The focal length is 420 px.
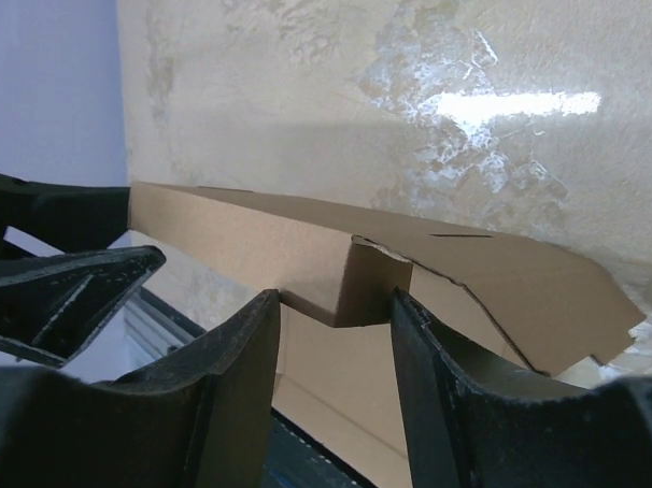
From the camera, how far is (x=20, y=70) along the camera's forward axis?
576mm

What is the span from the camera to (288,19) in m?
0.334

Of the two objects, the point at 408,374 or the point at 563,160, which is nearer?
the point at 408,374

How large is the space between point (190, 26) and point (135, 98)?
0.189 m

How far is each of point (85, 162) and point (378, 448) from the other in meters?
0.587

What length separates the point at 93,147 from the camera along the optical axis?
64.3cm

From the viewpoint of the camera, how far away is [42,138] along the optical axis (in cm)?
60.4

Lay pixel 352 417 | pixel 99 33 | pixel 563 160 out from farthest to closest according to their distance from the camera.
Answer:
pixel 99 33 → pixel 352 417 → pixel 563 160

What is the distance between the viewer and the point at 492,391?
0.056 m

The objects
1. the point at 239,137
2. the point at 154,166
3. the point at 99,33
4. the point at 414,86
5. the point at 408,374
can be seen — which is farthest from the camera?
the point at 99,33

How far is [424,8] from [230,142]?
23.4 cm

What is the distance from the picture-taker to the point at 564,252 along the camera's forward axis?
0.197 meters

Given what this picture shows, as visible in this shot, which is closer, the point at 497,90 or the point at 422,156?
the point at 497,90

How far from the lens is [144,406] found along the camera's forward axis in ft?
0.153

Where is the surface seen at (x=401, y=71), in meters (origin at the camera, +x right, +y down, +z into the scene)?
(0.047, -0.107, 0.261)

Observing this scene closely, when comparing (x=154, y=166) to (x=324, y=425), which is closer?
(x=324, y=425)

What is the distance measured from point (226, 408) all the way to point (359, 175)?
0.238 metres

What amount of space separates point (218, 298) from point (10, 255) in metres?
0.239

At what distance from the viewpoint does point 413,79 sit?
25.6 centimetres

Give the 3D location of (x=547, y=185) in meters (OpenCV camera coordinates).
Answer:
(0.110, -0.029, 0.206)

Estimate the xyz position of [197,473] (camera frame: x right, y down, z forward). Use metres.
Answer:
(-0.020, 0.036, 0.066)

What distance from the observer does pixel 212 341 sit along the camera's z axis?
0.317 feet

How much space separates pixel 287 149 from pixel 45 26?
0.471 m
